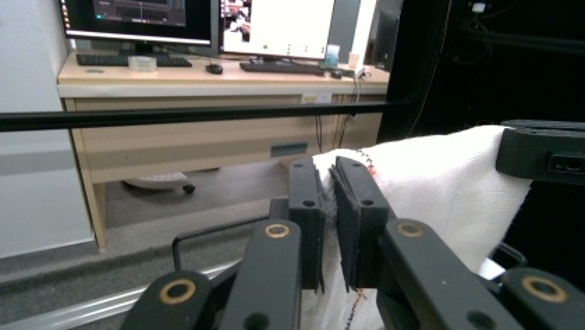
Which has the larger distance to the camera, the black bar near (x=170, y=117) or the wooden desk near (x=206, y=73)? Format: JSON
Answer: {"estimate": "wooden desk"}
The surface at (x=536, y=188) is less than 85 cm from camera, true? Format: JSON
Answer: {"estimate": false}
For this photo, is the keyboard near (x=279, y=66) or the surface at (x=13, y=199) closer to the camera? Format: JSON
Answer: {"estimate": "surface at (x=13, y=199)"}
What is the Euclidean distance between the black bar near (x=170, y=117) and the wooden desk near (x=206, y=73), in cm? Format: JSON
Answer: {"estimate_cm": 48.4}
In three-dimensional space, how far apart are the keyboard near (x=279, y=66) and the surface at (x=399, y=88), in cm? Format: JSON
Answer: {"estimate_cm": 61.8}
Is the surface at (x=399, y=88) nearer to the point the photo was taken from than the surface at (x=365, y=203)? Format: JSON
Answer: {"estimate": false}
